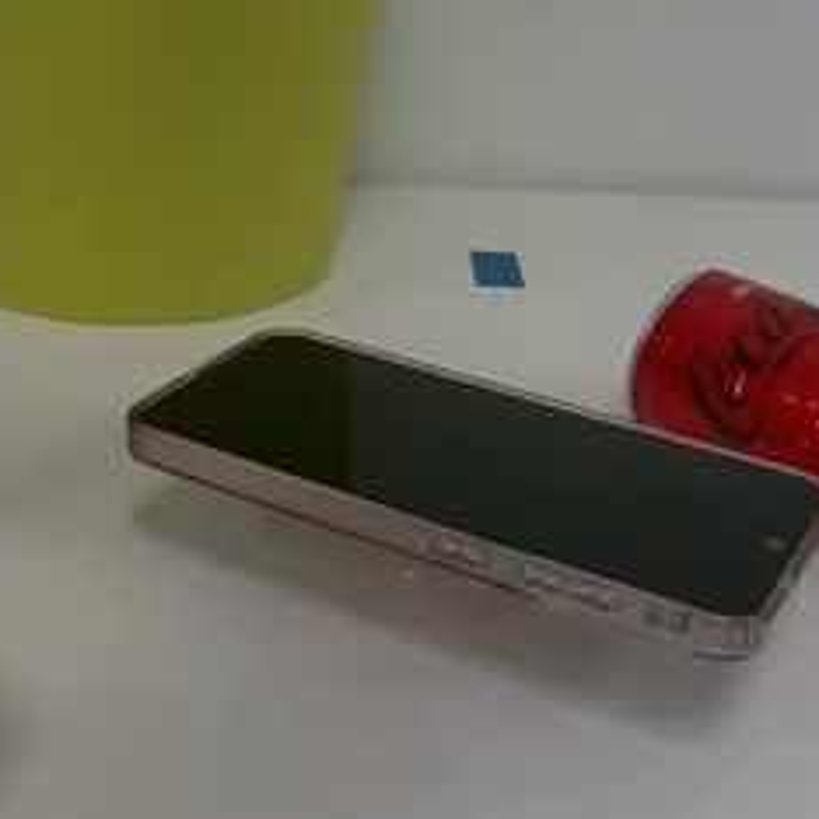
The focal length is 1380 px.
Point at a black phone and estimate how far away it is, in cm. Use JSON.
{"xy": [715, 554], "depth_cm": 29.9}
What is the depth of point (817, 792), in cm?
29.5
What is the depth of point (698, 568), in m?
0.29
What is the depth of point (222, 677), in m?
0.32
